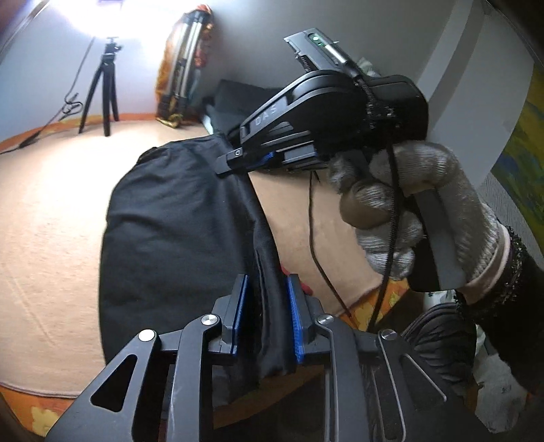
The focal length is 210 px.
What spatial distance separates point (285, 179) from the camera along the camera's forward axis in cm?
40.0

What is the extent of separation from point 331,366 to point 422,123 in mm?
117

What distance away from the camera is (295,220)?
0.328 meters

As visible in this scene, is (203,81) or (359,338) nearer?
(359,338)

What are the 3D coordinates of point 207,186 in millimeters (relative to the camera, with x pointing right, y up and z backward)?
(-50, 34, -166)

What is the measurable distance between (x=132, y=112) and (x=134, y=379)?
0.545 meters

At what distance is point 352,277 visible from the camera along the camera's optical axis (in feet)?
0.950

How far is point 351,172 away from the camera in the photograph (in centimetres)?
11.3

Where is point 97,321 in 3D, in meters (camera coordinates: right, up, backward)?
(-0.148, -0.081, -0.125)

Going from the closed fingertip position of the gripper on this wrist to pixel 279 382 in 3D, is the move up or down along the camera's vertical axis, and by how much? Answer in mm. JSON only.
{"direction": "down", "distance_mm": 107}

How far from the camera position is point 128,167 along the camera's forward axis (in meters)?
0.261

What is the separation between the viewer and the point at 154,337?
0.065 m

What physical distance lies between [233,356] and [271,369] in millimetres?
46

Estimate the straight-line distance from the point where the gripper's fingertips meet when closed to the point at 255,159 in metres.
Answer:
0.091

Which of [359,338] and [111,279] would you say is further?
[111,279]

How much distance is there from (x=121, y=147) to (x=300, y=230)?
34.0 centimetres

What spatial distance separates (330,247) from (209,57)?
1.671 ft

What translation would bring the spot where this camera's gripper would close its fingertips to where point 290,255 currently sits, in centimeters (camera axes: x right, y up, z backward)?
(2.9, -0.2, -14.3)

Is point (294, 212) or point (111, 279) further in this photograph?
point (294, 212)

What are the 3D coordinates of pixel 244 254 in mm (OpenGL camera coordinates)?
(-16, -18, -142)

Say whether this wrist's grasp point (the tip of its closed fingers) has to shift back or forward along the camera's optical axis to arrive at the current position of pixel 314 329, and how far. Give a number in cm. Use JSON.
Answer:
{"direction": "back", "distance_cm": 5.6}

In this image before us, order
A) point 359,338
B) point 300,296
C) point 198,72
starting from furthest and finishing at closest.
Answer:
point 198,72 → point 300,296 → point 359,338

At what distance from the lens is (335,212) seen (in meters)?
0.394

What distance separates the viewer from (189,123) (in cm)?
43.4

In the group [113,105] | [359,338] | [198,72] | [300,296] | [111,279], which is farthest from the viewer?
[198,72]

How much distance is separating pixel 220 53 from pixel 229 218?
487mm

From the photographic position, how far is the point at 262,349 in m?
0.102
